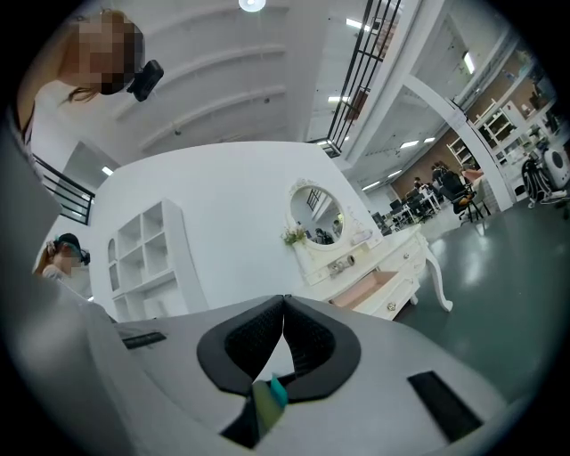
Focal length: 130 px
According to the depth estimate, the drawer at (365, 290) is 64cm from the camera.
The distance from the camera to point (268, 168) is 126cm.
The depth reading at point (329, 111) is 400cm.
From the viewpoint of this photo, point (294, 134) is 459cm away.
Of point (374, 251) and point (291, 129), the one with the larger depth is point (291, 129).
